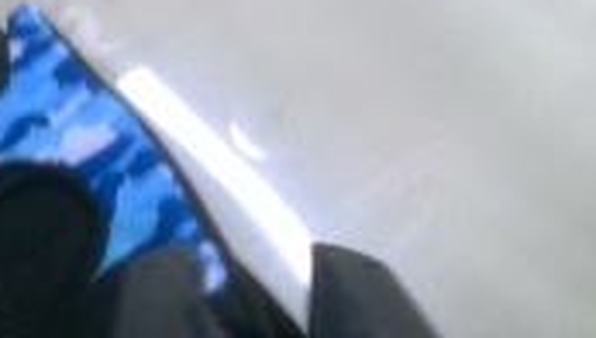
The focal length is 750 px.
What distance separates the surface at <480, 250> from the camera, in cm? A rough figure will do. About 19 cm.
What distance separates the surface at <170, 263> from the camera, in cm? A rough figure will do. About 10 cm.
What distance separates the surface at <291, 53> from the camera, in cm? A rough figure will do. About 21 cm.
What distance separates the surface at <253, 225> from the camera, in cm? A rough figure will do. About 19 cm.
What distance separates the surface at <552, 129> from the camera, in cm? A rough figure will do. About 21 cm.
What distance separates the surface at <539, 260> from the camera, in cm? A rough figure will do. About 19 cm.
